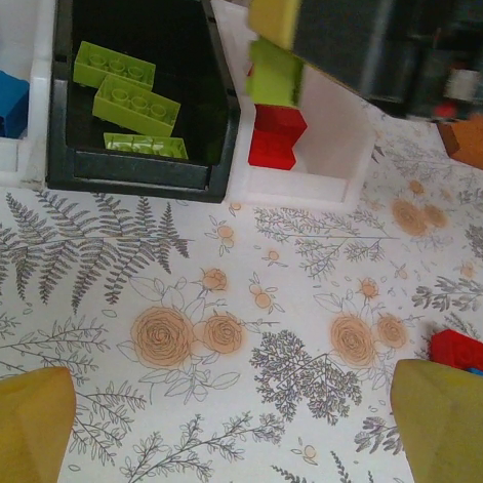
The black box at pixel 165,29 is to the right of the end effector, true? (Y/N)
N.
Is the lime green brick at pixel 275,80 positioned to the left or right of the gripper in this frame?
From what I can see, right.
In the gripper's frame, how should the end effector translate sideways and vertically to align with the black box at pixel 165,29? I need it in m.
Move the gripper 0.054m to the left and 0.084m up.
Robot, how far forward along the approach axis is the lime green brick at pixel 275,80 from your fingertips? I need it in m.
0.120m in the pointing direction.
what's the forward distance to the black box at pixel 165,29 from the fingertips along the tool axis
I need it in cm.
Close to 31.8cm.
